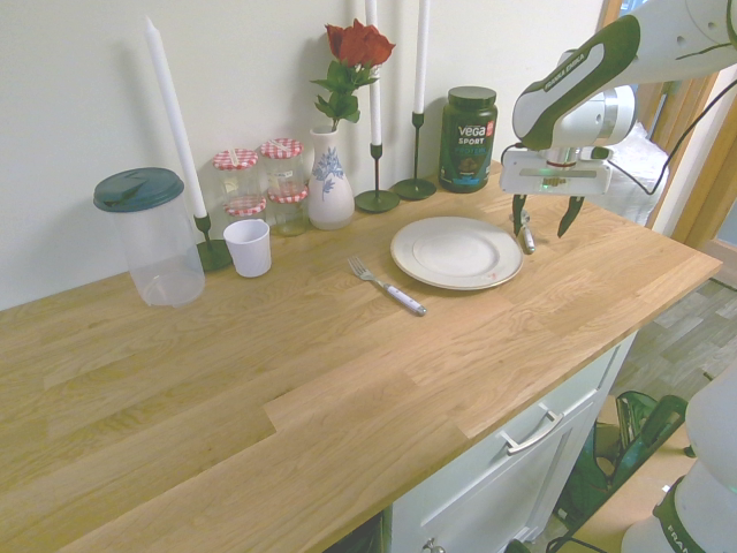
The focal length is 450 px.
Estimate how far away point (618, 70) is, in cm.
51.2
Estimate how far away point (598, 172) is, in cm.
82.2
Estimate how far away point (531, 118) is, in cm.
65.7
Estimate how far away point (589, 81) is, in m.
0.54
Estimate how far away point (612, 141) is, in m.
0.68
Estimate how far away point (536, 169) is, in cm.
83.3
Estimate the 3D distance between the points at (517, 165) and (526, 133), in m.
0.16
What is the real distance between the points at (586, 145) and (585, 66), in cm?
17.2
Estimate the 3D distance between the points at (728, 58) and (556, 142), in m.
0.24
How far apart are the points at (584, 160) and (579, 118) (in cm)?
16.3
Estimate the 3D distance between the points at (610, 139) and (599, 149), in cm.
11.0
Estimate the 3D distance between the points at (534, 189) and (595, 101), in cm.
22.2
